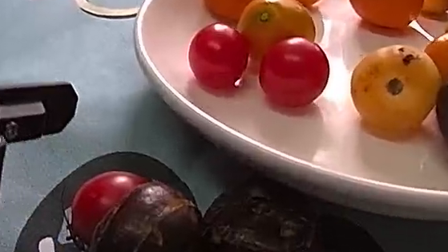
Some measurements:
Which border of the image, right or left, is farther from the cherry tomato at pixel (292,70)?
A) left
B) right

A) left

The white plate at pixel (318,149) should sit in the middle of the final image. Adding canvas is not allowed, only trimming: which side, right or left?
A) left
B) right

A) left

